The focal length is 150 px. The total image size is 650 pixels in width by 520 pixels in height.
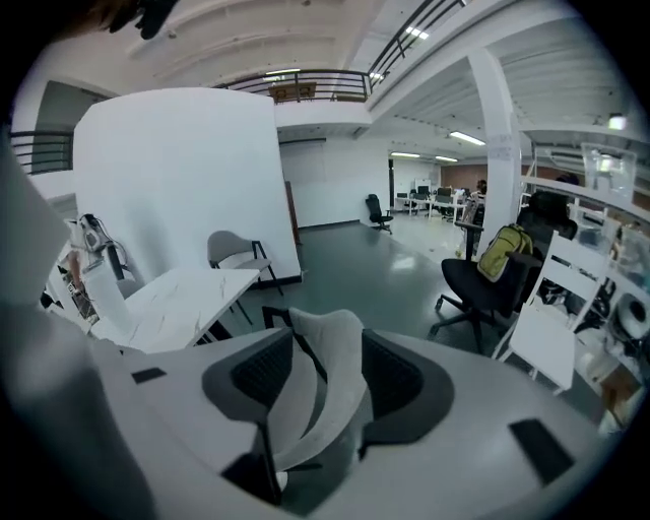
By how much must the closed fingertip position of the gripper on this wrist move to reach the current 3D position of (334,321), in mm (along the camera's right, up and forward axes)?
(27, -94, 229)

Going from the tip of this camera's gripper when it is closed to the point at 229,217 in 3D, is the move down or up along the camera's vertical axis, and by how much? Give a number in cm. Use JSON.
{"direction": "up", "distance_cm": 45.6}

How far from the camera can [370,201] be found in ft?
13.206

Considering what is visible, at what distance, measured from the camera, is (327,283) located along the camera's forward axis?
179.6 centimetres

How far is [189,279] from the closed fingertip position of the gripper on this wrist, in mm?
749

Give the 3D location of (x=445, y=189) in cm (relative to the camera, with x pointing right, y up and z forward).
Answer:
(365.4, 209.3, 372.7)

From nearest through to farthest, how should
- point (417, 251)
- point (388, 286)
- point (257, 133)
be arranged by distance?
1. point (257, 133)
2. point (388, 286)
3. point (417, 251)

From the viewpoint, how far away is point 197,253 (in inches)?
54.37

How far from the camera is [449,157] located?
153.81 inches

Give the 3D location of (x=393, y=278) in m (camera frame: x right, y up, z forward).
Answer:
(0.798, -0.249, 1.702)

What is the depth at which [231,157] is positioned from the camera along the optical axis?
1.146 metres

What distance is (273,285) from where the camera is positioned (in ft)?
6.129

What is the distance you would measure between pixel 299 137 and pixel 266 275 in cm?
357.7

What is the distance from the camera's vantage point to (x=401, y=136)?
3247mm

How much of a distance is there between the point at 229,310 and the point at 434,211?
632.7 cm

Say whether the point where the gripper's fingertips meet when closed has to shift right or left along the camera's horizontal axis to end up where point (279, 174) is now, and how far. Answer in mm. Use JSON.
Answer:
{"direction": "left", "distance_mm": 453}

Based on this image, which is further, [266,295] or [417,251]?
[417,251]

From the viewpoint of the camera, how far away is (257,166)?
1.265 metres

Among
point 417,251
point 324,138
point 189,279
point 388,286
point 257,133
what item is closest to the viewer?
point 189,279

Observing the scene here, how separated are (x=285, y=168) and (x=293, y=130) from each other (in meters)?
1.010

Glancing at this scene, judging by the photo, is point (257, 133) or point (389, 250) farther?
point (389, 250)

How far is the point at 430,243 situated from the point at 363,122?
9.109 ft

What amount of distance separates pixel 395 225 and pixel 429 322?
3.445 m

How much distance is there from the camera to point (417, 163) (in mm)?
4739

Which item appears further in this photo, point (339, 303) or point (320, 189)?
point (320, 189)

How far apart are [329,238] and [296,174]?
1.975 metres

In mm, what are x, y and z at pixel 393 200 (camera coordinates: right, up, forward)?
(2620, 2215, 5418)
